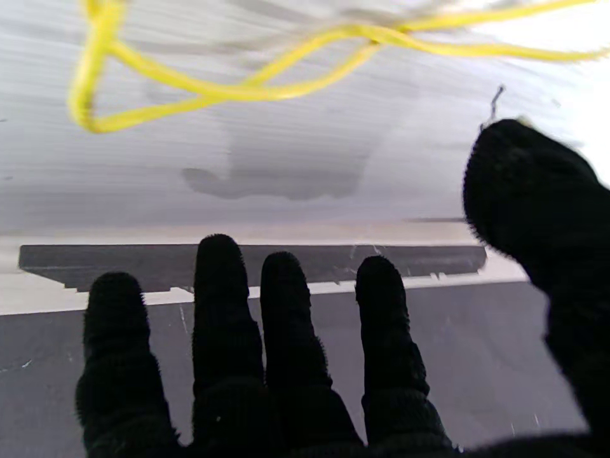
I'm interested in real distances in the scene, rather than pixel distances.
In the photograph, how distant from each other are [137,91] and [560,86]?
231 millimetres

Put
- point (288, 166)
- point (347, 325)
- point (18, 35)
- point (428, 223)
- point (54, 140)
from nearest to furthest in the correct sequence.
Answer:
point (18, 35) → point (54, 140) → point (288, 166) → point (347, 325) → point (428, 223)

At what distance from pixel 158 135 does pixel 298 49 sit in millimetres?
92

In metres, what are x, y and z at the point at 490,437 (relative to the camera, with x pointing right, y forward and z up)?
(0.247, 0.445, -0.278)

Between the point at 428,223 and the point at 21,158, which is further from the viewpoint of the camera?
the point at 428,223

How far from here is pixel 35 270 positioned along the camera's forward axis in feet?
1.089

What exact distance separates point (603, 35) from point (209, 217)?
1.005 feet

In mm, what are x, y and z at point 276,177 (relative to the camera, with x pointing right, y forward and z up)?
(-22, 268, 40)

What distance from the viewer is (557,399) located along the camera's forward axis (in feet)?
1.706

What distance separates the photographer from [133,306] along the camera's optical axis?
0.397 feet

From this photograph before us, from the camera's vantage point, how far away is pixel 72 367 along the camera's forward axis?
0.319 metres

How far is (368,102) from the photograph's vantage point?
7.37 inches

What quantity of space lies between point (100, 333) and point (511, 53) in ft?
0.691

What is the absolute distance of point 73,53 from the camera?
131 mm

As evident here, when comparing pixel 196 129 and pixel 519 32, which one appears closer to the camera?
pixel 519 32

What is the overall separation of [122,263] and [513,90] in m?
0.363

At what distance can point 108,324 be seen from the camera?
0.116 m

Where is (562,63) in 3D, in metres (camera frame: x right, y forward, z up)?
(0.138, 0.177, 0.089)

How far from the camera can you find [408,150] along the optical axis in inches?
10.08

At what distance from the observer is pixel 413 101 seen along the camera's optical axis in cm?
19.2

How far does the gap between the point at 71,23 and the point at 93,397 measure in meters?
0.119

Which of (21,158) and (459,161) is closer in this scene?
(21,158)

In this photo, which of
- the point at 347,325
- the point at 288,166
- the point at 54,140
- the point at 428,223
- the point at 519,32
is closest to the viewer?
the point at 519,32
